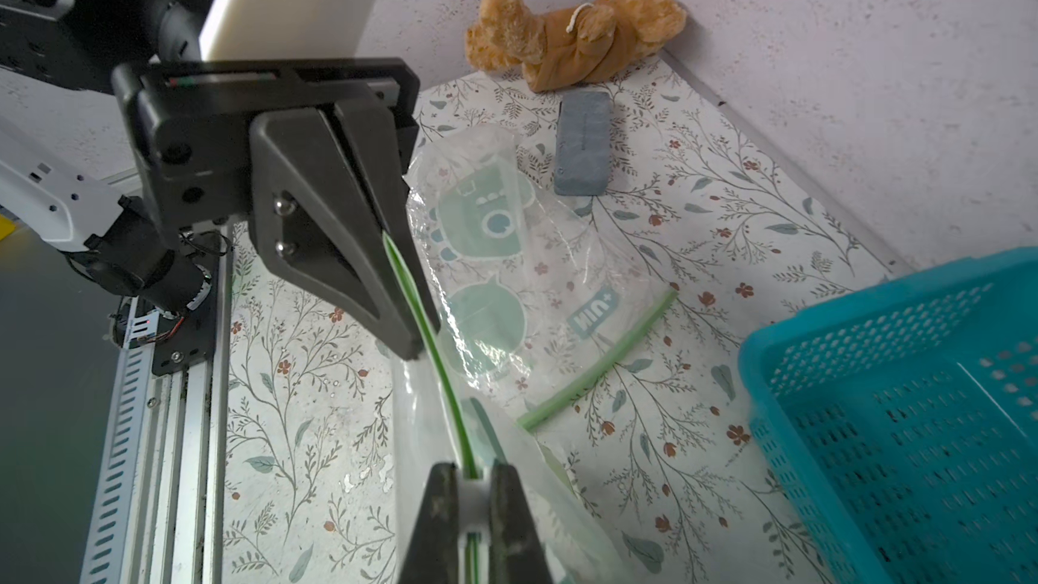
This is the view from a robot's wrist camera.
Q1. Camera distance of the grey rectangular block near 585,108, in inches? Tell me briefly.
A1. Looking through the camera, the grey rectangular block near 585,108 is about 22.4 inches away.

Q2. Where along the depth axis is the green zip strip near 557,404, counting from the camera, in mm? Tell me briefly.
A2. The estimated depth of the green zip strip near 557,404 from the camera is 397 millimeters.

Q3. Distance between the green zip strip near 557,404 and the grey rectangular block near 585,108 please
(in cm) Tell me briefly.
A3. The green zip strip near 557,404 and the grey rectangular block near 585,108 are 38.1 centimeters apart.

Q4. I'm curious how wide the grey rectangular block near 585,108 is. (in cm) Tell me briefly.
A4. In reality, the grey rectangular block near 585,108 is 6.7 centimeters wide.

